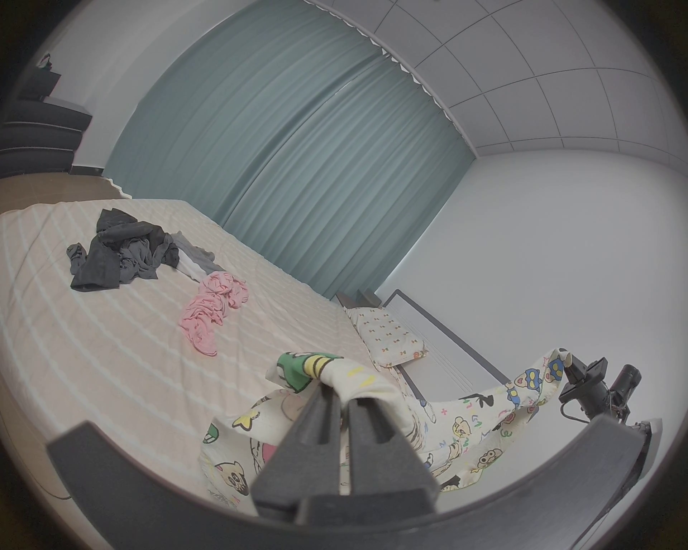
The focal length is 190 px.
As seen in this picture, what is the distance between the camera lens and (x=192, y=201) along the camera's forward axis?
1295mm

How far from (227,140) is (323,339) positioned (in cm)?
176.2

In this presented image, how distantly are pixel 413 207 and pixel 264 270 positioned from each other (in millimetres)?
1620

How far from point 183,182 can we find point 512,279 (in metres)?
2.66

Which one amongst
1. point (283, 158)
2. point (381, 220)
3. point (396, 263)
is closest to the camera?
point (283, 158)

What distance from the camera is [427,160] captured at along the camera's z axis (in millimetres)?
1720

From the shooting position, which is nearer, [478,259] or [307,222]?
[478,259]

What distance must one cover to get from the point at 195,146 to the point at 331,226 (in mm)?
1481

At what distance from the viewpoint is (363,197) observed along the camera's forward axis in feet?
5.57

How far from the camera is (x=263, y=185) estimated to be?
56.38 inches

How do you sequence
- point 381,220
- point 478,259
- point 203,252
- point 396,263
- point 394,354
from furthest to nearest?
1. point 396,263
2. point 381,220
3. point 478,259
4. point 394,354
5. point 203,252

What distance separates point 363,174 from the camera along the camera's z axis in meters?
1.62

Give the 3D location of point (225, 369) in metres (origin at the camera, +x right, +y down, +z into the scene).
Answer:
(-0.301, 0.245, 0.396)

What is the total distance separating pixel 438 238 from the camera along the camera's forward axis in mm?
1748

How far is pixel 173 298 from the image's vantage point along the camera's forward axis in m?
0.44

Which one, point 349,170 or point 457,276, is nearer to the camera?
point 457,276

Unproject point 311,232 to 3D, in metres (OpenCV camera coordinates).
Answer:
(-0.283, -0.386, 1.683)

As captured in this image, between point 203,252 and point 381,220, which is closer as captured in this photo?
point 203,252

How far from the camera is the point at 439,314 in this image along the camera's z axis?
126.9 centimetres

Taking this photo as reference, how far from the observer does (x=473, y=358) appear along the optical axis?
0.88m

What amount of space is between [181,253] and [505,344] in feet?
5.17

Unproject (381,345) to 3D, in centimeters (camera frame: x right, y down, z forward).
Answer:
(25.7, 46.4, 115.8)

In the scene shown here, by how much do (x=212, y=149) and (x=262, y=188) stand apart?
0.60m
